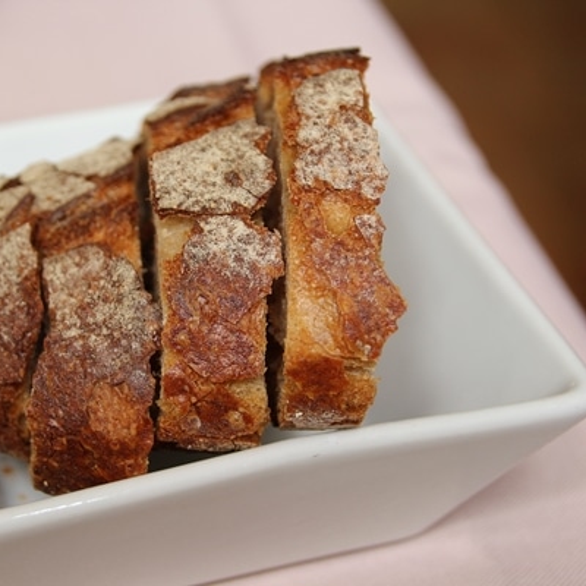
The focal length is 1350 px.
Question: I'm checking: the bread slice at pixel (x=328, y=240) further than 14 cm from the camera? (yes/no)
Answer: yes

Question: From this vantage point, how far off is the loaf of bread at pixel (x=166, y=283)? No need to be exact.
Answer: 33 cm

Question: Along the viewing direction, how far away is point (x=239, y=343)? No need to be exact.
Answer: 32 cm

